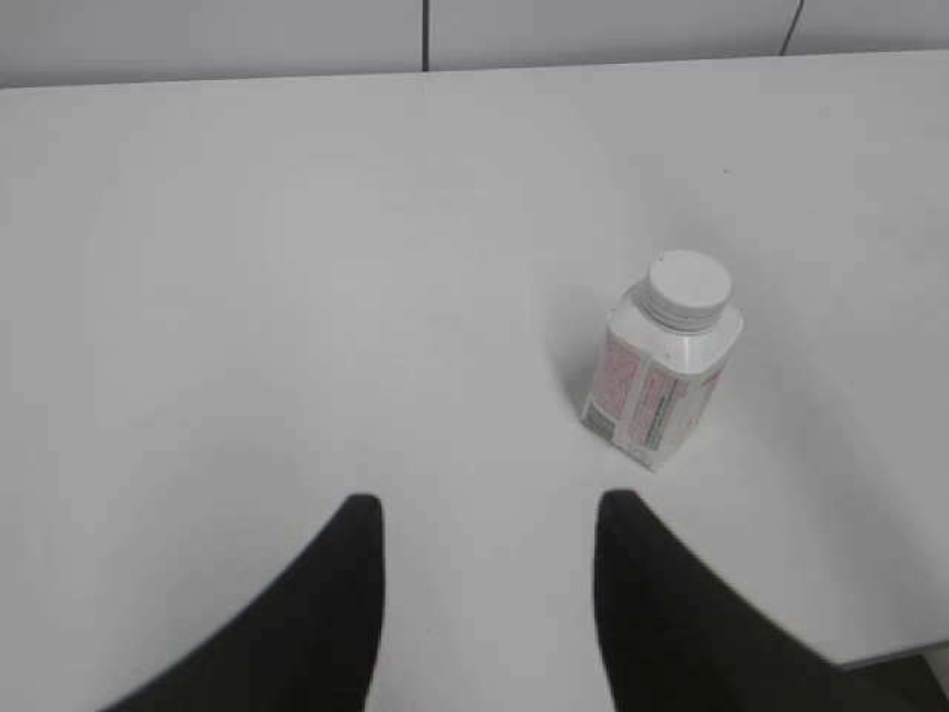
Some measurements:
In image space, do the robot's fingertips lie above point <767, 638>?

Yes

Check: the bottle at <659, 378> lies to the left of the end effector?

No

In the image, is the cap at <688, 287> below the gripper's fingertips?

No

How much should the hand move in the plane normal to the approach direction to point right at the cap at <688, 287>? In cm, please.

right: 9.0, down: 2.1

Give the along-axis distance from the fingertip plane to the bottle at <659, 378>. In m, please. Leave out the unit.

0.212

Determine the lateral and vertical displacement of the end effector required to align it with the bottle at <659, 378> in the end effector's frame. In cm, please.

right: 8.1, down: 6.6

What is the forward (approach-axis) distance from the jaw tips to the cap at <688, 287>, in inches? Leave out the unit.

8.3

